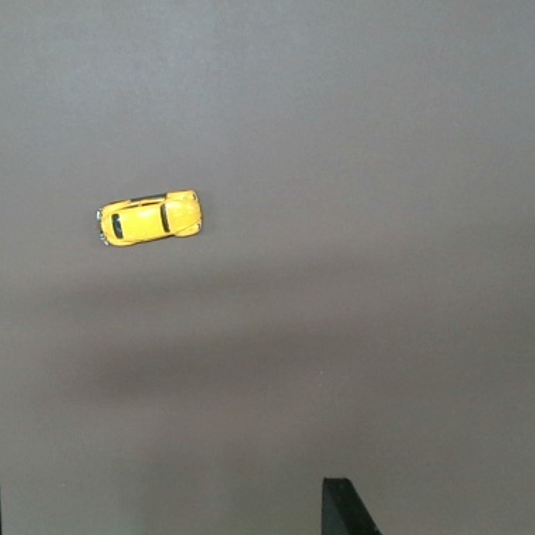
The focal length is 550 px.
How should I move — left/right, up/down — so the gripper aims at the yellow beetle car at pixel 149,220? (Unit: mm) Answer in JSON. Count right and up as positive.

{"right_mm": -39, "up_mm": 89}

How far ahead of the fingertips, along the approach axis, is the yellow beetle car at pixel 149,220? (Unit: mm) Answer in JSON.

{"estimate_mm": 404}

